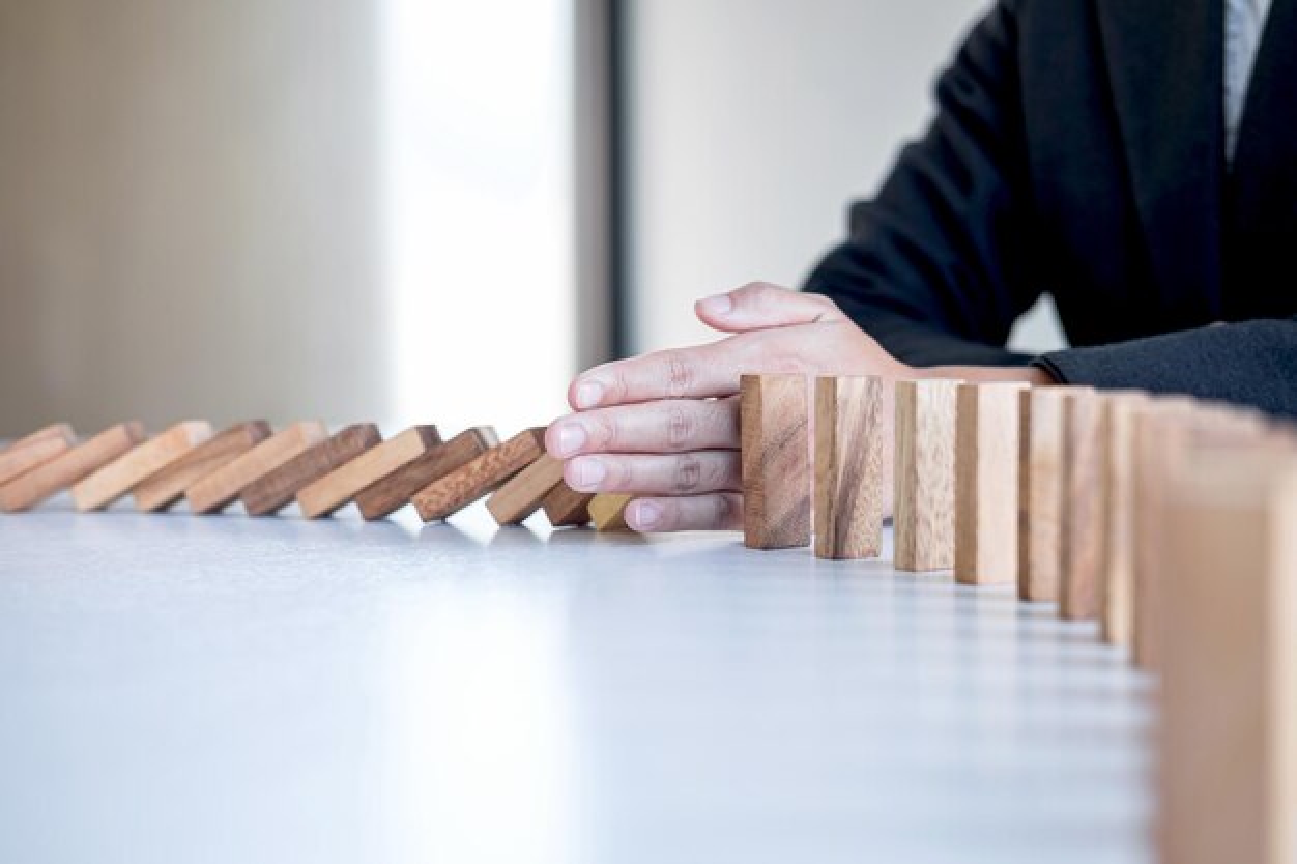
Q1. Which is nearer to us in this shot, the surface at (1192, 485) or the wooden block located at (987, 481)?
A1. the surface at (1192, 485)

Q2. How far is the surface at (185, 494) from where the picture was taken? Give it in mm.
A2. 1228 millimeters

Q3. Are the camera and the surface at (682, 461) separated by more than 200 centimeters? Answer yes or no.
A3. no

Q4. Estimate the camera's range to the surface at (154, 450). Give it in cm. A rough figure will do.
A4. 125 centimeters

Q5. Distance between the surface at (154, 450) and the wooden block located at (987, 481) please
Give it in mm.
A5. 510 millimeters

